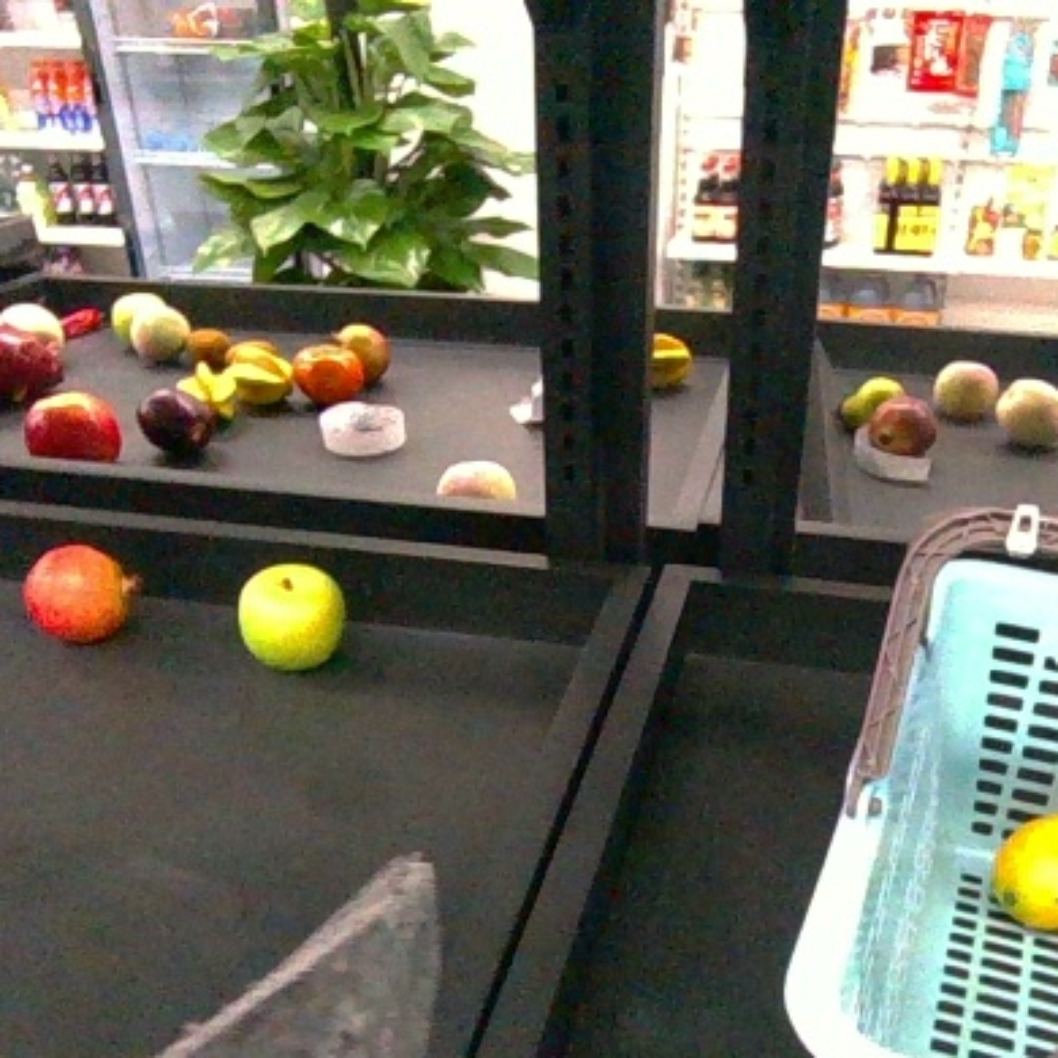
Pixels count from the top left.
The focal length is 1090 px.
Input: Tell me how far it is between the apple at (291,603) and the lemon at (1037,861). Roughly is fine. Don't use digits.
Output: five hundred eighty-three millimetres
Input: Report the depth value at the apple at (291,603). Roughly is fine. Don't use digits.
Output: eight hundred sixty-one millimetres
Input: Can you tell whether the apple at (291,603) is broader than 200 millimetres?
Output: no
